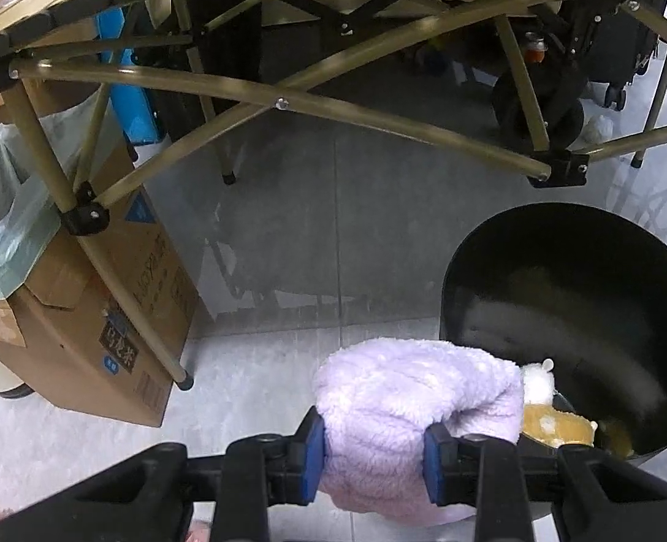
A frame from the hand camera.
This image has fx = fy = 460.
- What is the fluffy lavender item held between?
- The gripper's two jaws
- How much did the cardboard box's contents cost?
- The photo doesn't show what the contents cost, so I can't tell.
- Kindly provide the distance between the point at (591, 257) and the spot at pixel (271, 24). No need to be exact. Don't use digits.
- twenty-six inches
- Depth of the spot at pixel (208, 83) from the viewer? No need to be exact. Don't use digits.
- ten inches
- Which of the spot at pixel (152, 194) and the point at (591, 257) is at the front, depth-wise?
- the point at (591, 257)
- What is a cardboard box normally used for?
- Storing or shipping goods
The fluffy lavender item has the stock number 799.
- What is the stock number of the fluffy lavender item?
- The fluffy lavender item's stock number is 799.
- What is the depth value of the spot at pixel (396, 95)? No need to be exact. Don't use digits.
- thirty-nine inches
